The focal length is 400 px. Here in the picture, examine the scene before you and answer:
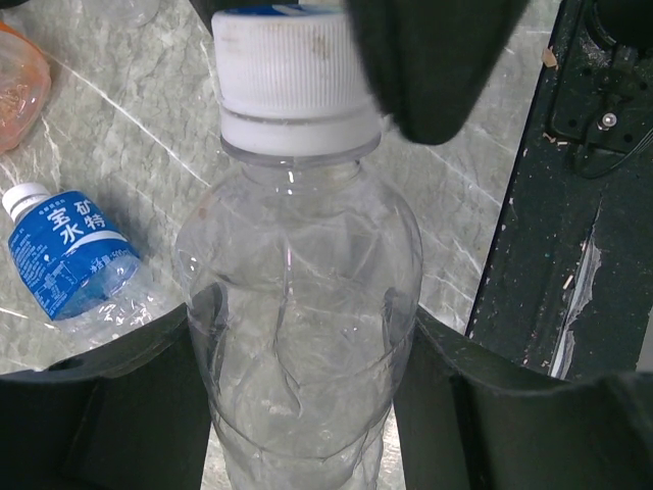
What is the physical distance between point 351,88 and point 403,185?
0.806 ft

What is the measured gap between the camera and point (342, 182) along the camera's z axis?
0.076 metres

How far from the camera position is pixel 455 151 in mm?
302

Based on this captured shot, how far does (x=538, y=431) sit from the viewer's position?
50 millimetres

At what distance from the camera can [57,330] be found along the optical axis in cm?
31.5

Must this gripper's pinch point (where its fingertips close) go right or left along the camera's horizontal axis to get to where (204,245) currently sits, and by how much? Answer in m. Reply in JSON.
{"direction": "left", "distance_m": 0.021}

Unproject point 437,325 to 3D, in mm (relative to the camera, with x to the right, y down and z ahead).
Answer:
(29, 20, 105)

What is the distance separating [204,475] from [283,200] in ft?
0.978

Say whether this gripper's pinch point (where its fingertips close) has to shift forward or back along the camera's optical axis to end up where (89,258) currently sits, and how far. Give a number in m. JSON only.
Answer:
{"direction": "forward", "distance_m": 0.114}

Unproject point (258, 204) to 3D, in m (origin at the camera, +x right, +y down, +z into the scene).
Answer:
(-0.013, -0.009, 0.080)

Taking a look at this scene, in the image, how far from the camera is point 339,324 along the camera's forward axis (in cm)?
7.9

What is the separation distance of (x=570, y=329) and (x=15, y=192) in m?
0.409

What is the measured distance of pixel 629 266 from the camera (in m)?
0.283

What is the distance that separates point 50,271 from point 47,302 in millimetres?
23

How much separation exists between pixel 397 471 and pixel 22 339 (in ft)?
1.015

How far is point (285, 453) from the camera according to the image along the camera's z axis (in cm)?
9.0

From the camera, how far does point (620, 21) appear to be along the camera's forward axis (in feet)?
0.902

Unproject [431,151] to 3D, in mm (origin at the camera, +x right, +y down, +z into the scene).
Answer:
(80, -73, 303)

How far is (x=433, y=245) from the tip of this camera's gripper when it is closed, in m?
0.173

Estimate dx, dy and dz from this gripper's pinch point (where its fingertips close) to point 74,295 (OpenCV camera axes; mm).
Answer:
(-163, 15, 118)

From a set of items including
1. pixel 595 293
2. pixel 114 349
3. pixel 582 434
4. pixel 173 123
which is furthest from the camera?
pixel 173 123

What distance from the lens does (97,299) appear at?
0.971 ft

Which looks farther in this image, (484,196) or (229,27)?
(484,196)

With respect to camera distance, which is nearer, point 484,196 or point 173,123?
point 484,196

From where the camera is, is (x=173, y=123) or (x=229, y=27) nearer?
(x=229, y=27)

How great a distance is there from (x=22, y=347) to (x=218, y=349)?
0.321m

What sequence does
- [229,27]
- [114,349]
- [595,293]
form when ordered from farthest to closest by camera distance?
[595,293], [114,349], [229,27]
